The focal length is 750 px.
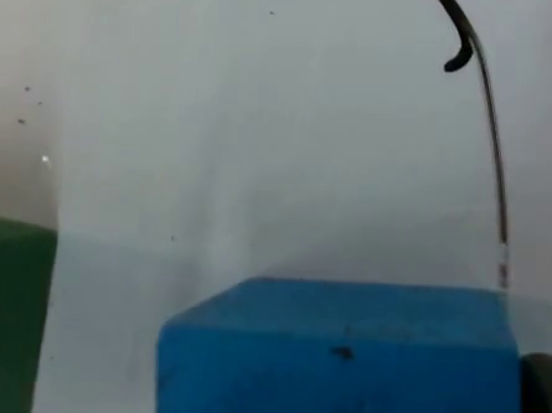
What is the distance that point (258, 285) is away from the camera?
14.7cm

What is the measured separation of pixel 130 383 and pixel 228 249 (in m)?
0.038

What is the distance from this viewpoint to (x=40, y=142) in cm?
17.1

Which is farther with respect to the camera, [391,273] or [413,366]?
[391,273]

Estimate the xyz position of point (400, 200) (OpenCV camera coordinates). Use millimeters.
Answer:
(25, -1, 153)

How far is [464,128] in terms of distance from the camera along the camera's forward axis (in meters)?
0.150

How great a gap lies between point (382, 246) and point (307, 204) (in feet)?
0.059

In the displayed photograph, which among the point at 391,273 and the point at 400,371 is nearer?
the point at 400,371

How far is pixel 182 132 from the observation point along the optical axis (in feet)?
0.535

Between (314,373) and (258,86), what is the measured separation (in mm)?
76

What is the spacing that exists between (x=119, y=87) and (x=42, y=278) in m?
0.045

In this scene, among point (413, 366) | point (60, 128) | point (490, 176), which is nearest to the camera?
point (413, 366)

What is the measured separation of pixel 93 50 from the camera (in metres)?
0.167

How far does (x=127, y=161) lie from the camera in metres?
0.166

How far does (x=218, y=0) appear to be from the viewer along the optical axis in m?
0.161

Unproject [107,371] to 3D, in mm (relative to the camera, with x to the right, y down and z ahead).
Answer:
(-37, 37, 169)

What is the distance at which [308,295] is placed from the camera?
0.444 ft

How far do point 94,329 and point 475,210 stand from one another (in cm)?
8.6

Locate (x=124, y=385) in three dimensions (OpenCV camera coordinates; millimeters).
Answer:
(-33, 40, 168)

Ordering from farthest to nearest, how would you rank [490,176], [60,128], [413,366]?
[60,128], [490,176], [413,366]

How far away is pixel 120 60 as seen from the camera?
16.6 centimetres
